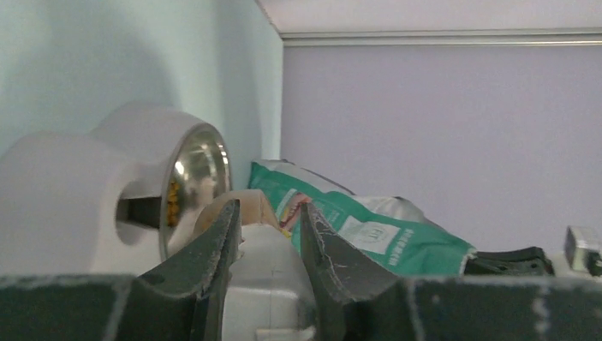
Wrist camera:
**Question:** depth of the spot at (151, 161)
**Answer:** I'd say 215 mm.

**Question:** I want to know how far the spot at (484, 170) is from the camera.
**Answer:** 884 mm or so.

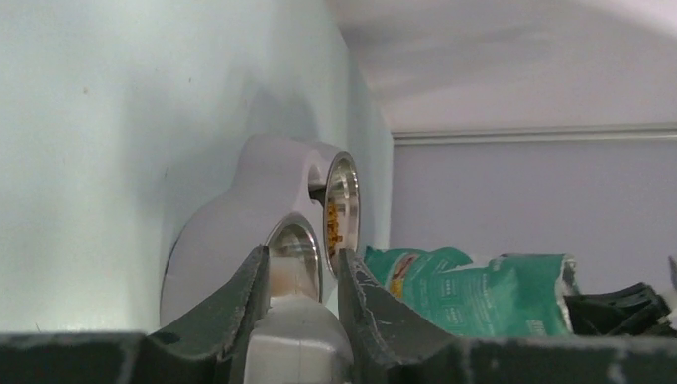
**Question:** depth of the spot at (25, 163)
**Answer:** I'd say 168 mm.

**Question:** I want to know how far the spot at (110, 76) is from the camera.
**Answer:** 212 mm or so.

